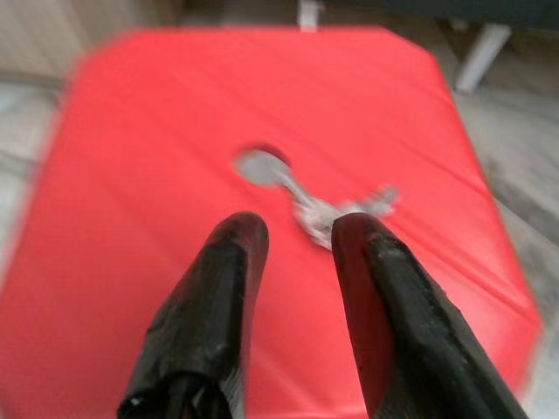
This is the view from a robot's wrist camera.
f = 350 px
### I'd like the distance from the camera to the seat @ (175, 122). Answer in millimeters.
Close to 210 mm.

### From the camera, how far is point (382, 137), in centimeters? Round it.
I'd say 20 cm.

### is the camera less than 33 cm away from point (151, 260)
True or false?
true

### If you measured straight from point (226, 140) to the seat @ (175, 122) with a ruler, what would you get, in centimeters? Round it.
Roughly 3 cm.

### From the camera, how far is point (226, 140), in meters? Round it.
Close to 0.20 m.

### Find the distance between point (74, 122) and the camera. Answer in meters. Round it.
0.21 m or so.

